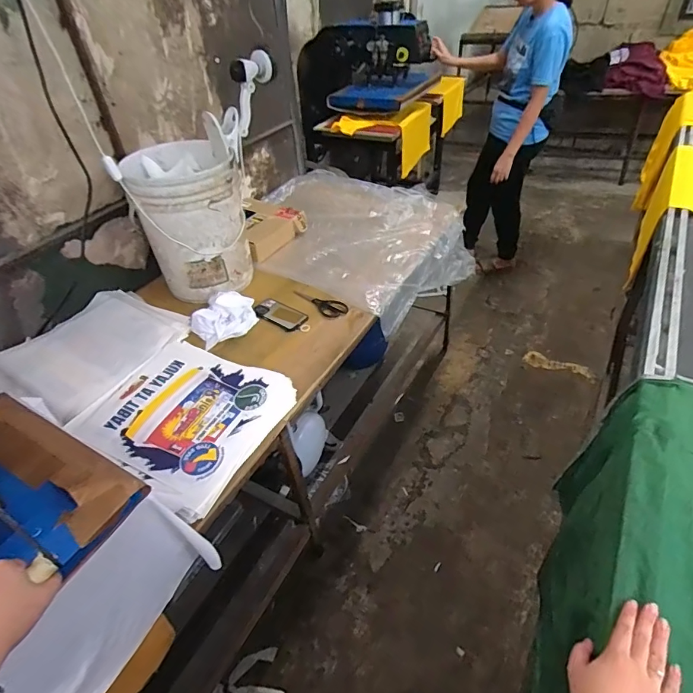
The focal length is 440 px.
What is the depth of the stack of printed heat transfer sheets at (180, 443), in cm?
95.0
